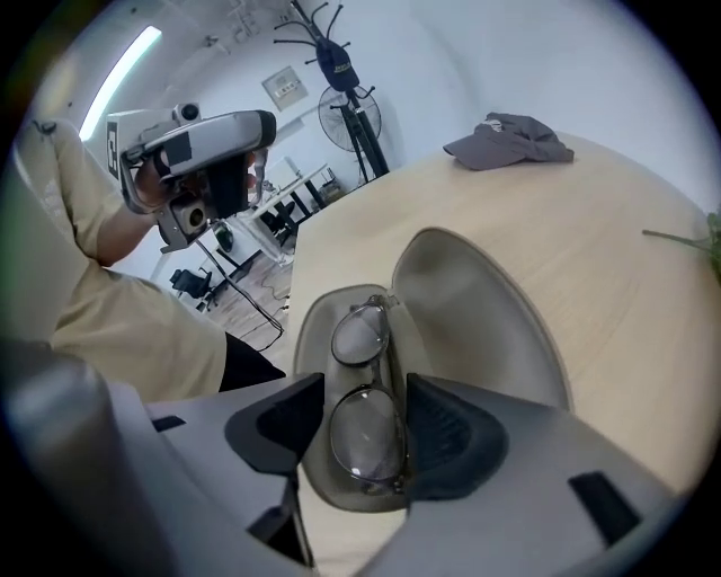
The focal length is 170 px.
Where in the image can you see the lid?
[472, 303]

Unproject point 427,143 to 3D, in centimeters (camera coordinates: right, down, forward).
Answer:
(60.5, -133.2, 123.4)

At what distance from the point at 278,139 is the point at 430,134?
2.30 metres

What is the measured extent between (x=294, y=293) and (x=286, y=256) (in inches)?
86.11

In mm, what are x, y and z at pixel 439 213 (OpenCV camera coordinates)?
(121, -116, 239)

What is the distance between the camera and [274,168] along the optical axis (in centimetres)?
167.3

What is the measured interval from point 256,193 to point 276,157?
310.0 centimetres

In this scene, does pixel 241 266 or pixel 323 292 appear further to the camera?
pixel 241 266

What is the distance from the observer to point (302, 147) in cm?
217.0

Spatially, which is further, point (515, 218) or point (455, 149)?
point (455, 149)

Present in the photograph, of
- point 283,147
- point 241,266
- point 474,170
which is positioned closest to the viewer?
point 474,170

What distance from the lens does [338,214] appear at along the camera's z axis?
1.313 feet

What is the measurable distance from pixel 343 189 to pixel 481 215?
305.7 centimetres

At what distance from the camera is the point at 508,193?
0.656 feet

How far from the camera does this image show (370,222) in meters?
0.31

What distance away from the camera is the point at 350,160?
2.45 metres

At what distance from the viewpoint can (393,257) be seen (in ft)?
0.74

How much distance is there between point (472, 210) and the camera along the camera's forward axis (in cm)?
21.2
